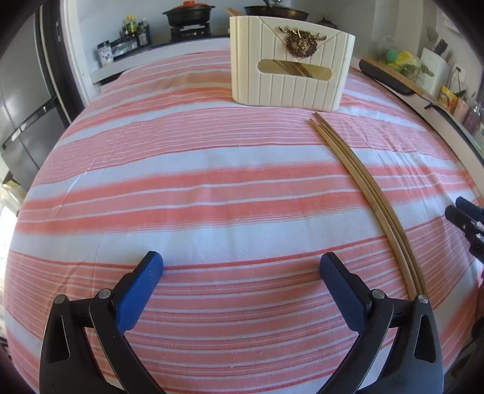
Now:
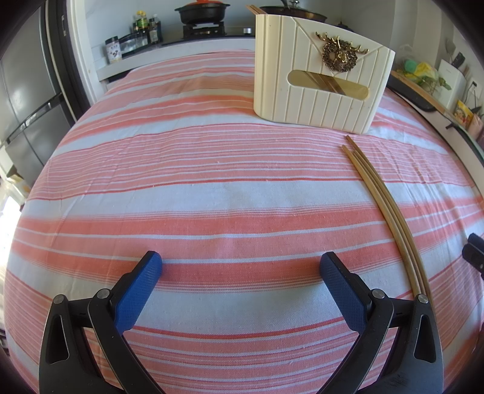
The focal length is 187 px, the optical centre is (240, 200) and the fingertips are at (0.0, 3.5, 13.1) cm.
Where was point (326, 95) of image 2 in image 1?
[293, 79]
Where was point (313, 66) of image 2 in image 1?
[278, 54]
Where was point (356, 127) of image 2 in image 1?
[324, 105]
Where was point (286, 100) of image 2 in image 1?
[258, 85]
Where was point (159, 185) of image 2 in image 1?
[152, 155]
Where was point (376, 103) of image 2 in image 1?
[341, 82]
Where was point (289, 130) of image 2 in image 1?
[262, 110]
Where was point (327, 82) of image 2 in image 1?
[295, 67]
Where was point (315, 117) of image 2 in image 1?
[285, 98]
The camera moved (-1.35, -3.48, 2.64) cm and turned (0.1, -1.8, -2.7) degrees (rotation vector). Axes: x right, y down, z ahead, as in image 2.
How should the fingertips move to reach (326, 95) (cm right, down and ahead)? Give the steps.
In image 1: (293, 79)
Lens distortion: too large to triangulate
Depth ≈ 16.2 cm
Right of the camera ≈ 9.3 cm
Down from the camera ≈ -11.2 cm
From the fingertips = (right, down, depth) − fingertips = (9.3, -11.2, 16.2) − (0.0, 3.5, 13.1) = (9.3, -14.7, 3.1) cm
Would the fingertips close on that exact spot? no
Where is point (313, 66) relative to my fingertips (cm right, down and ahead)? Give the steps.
In image 1: (278, 54)
Lens distortion: too large to triangulate
Depth ≈ 13.8 cm
Right of the camera ≈ 7.1 cm
Down from the camera ≈ -13.1 cm
From the fingertips = (right, down, depth) − fingertips = (7.1, -13.1, 13.8) − (0.0, 3.5, 13.1) = (7.1, -16.6, 0.7) cm
Would the fingertips close on that exact spot? no
